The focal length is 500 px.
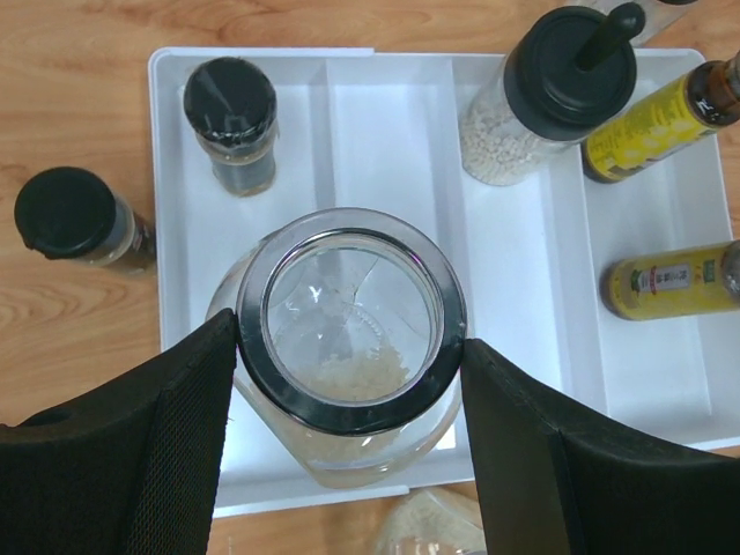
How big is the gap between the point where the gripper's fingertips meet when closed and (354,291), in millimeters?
16

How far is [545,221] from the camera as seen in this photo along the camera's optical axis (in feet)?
1.175

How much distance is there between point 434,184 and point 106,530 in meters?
0.311

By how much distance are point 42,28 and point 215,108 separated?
0.640 feet

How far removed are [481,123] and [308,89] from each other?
12.0 cm

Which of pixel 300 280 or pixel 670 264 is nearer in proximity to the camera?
pixel 300 280

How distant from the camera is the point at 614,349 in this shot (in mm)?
355

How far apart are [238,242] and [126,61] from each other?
0.464ft

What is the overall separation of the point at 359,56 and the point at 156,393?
0.902ft

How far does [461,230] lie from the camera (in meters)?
0.340

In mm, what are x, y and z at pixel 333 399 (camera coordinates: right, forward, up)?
(-10, 134, -33)

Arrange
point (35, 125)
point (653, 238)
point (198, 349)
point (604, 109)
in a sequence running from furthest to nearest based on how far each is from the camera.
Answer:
point (653, 238) > point (35, 125) > point (604, 109) > point (198, 349)

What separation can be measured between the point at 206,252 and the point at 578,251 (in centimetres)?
24.3

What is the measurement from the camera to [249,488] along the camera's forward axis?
0.295 meters

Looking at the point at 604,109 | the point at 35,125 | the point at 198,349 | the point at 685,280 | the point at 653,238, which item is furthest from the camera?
the point at 653,238

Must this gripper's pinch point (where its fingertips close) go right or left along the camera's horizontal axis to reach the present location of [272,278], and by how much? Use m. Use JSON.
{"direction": "left", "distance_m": 0.026}

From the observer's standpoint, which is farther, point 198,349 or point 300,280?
point 300,280

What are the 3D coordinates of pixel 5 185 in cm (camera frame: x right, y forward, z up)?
(-22.8, 30.6, 5.7)

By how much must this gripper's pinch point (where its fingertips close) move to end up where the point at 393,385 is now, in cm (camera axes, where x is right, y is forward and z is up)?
(0.9, -0.6, -1.1)

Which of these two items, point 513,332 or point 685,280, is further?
point 513,332

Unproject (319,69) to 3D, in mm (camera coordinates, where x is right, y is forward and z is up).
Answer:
(-32, 320, 133)

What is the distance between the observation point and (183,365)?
0.320 ft

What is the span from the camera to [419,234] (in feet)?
0.505

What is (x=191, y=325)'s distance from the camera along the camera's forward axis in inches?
12.24

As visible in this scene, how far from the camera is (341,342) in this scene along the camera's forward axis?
14.7 centimetres

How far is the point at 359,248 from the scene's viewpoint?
6.00 inches

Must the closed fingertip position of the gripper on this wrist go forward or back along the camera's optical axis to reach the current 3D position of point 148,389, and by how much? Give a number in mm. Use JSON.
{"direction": "back", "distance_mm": 59}
